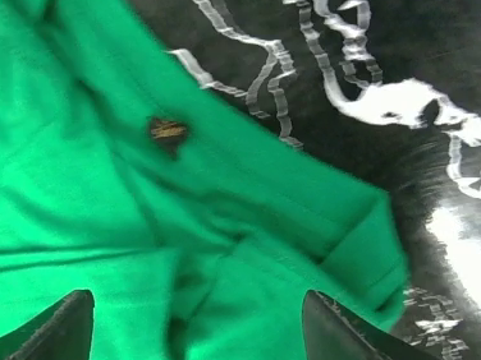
gripper advance to level with the small dark label - 2.7 inches.
required lateral move for the green cloth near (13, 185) - Left.
forward reach from the fingertips to the green cloth - 3.0 inches.
the small dark label left-right relation to gripper - Left.
